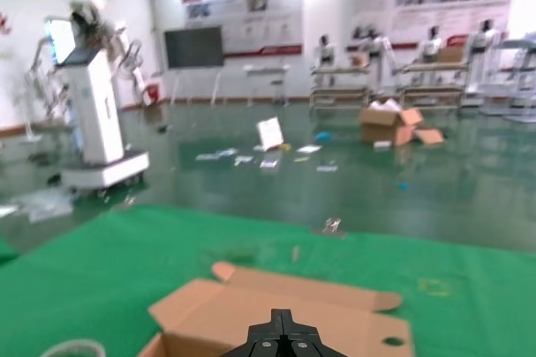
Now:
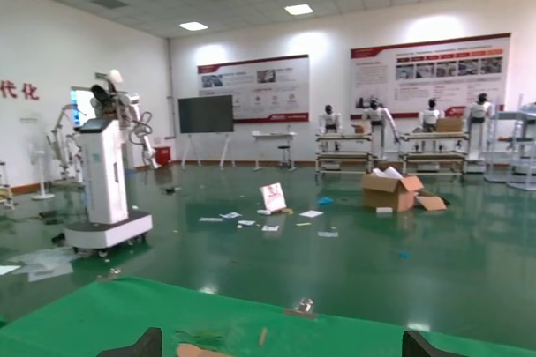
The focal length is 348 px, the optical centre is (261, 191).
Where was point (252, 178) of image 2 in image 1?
[245, 115]
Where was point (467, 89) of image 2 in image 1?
[471, 15]
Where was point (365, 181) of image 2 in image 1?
[363, 115]
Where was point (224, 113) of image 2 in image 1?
[213, 46]
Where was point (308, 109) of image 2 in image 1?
[302, 41]
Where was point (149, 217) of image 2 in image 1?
[145, 155]
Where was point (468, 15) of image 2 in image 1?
out of view
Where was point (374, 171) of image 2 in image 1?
[372, 104]
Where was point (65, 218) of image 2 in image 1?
[57, 160]
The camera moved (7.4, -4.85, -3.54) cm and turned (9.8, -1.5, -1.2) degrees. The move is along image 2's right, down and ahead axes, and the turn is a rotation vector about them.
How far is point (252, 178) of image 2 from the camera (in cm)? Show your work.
In image 1: (245, 115)
Lens distortion: small
With the camera's turn undone = (245, 115) rotated by (-9.8, 1.5, 1.2) degrees = (255, 176)
Disparity in x = 255 − 252 = 3 px, too small to triangulate
Depth ≈ 665.3 cm
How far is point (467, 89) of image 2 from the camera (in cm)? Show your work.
In image 1: (471, 15)
Lens distortion: small
With the camera's turn undone = (471, 15) rotated by (-9.8, 1.5, 1.2) degrees = (472, 86)
Disparity in x = 472 − 467 = 5 px, too small to triangulate
Depth ≈ 667.9 cm
